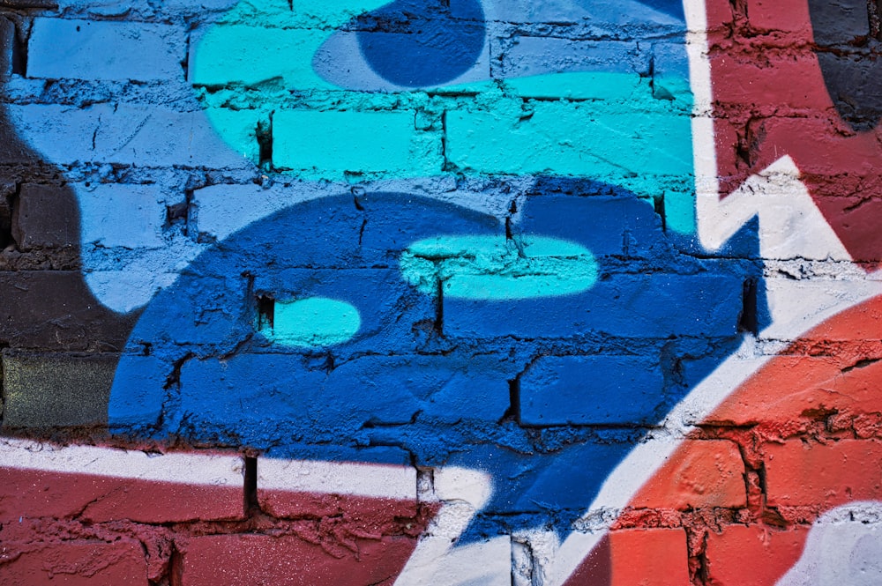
How far does the brick at (x=610, y=310) extend at its longest in inches? No need to be exact. Leave out the unit. 10
How long is the red painted brick at (x=332, y=506) in inches? No need to be exact. Leave out the unit. 5
